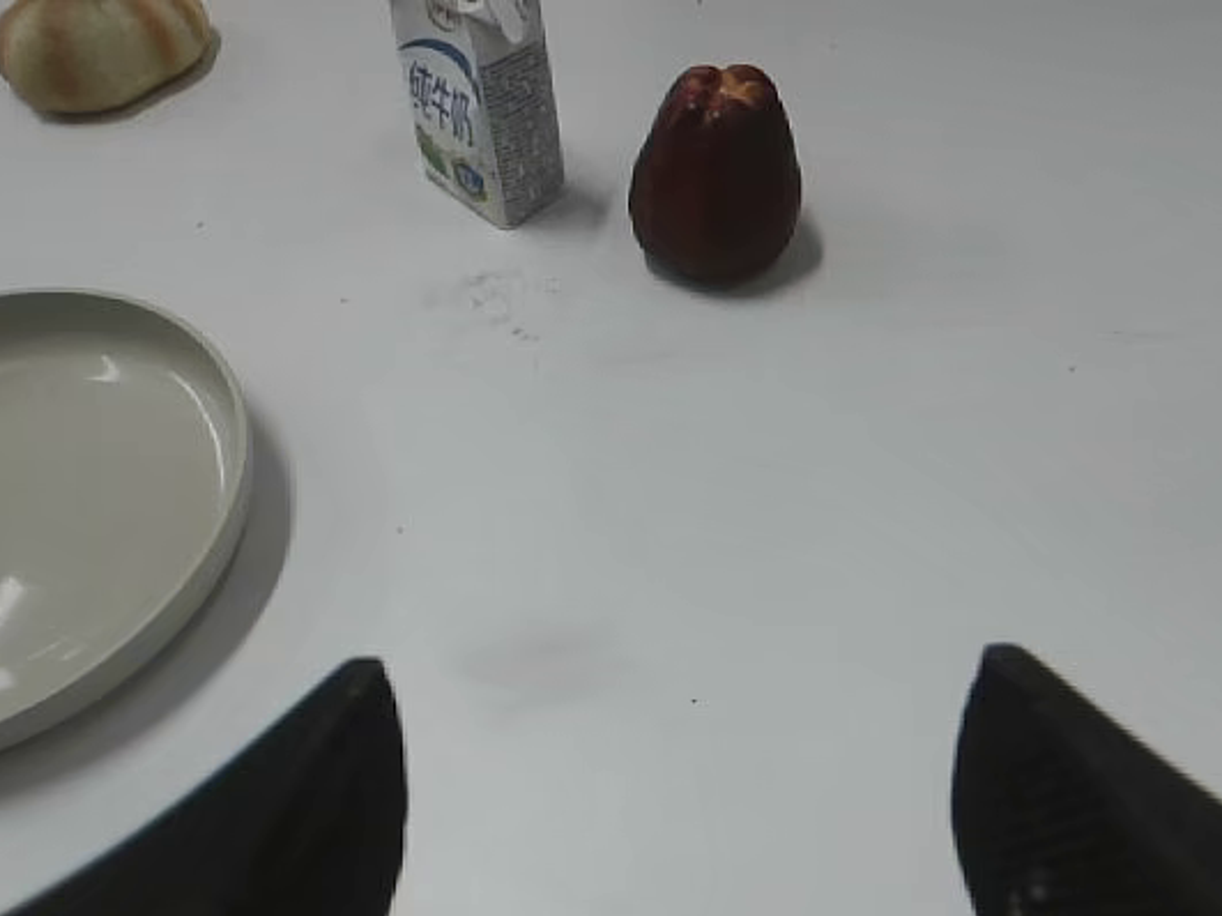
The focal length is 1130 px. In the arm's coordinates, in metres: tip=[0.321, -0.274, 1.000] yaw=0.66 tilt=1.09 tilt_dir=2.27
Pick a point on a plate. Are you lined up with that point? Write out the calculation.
Plate: at (72, 509)
Spot straight below the gripper: below the image
Gap right in the image ≈ -0.240 m
Gap up in the image ≈ 0.213 m
Image right, in the arm's axes = (cos(yaw), sin(yaw)) = (cos(0.66), sin(0.66)) = (0.790, 0.613)
Image up, in the arm's axes = (-sin(yaw), cos(yaw)) = (-0.613, 0.790)
Move = gap right × image right + gap up × image up = -0.240 × (0.790, 0.613) + 0.213 × (-0.613, 0.790) = (-0.320, 0.021) m
Goal = tip + move = (0.321, -0.274) + (-0.320, 0.021) = (0.001, -0.253) m
Length of the move = √((-0.320)² + 0.021²) = 0.321 m
Lined up (within 0.02 m)? 0.321 ≥ 0.02, so no
